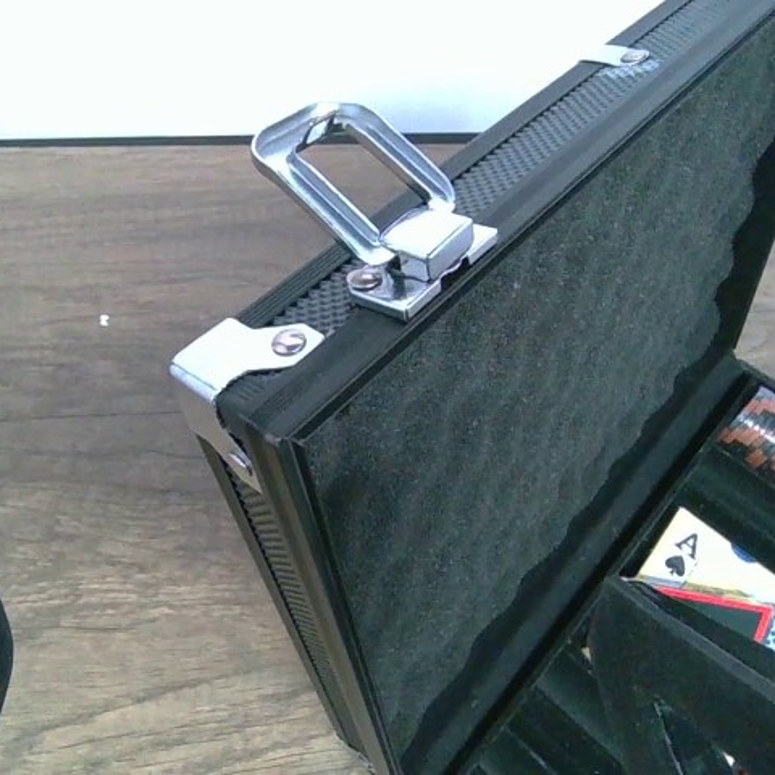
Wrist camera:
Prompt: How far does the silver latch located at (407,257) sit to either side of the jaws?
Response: 0.7 inches to the right.

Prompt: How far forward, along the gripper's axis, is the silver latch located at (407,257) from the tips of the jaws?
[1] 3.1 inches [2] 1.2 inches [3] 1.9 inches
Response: 2

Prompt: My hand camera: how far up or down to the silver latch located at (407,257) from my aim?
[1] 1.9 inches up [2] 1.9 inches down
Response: 1

